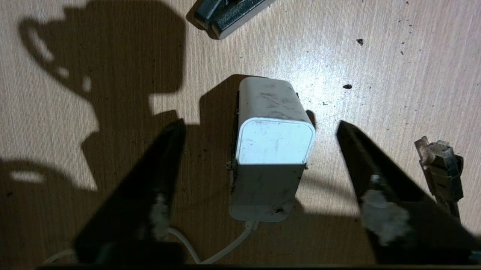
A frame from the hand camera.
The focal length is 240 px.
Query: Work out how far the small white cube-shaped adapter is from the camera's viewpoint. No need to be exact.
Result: It's about 90 mm away.
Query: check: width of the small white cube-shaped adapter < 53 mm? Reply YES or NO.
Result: YES
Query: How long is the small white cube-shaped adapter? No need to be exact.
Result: It measures roughly 67 mm.
